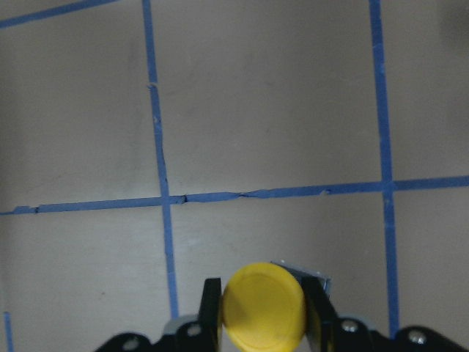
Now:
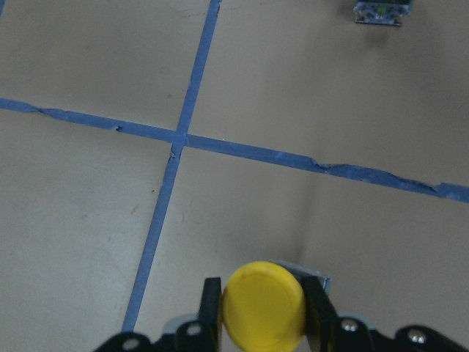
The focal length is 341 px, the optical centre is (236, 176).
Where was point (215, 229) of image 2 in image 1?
[445, 246]
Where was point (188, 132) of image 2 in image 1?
[393, 179]
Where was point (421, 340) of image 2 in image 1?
on the gripper
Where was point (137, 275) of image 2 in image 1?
[389, 296]
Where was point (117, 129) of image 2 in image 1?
[326, 193]
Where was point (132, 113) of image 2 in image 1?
[335, 176]
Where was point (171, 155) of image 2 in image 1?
[385, 202]
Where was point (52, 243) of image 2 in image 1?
hidden
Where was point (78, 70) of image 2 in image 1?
[267, 153]
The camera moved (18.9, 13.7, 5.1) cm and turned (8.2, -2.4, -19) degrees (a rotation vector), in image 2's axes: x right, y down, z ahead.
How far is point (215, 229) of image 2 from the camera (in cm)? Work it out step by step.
Match in image 1: (445, 246)
Lens distortion: small
With the camera's turn undone = (445, 246) rotated by (-8.2, 2.4, 19) degrees = (432, 374)
Shift in x = 432 − 215 = 217 px
Pixels from centre = 432 − 236 = 196 px
Depth = (focal length × move right − pixels from centre × move ahead) / shift = (341 × 18.9 − 196 × 5.1) / 217 = (6444.9 − 999.6) / 217 = 5445.3 / 217 = 25.1 cm
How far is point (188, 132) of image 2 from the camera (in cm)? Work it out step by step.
Match in image 1: (393, 179)
Lens distortion: small
With the camera's turn undone = (393, 179) rotated by (-8.2, 2.4, 19) degrees = (396, 284)
Shift in x = 396 − 188 = 208 px
Pixels from centre = 396 − 236 = 160 px
Depth = (focal length × move right − pixels from centre × move ahead) / shift = (341 × 18.9 − 160 × 5.1) / 208 = (6444.9 − 816) / 208 = 5628.9 / 208 = 27.1 cm
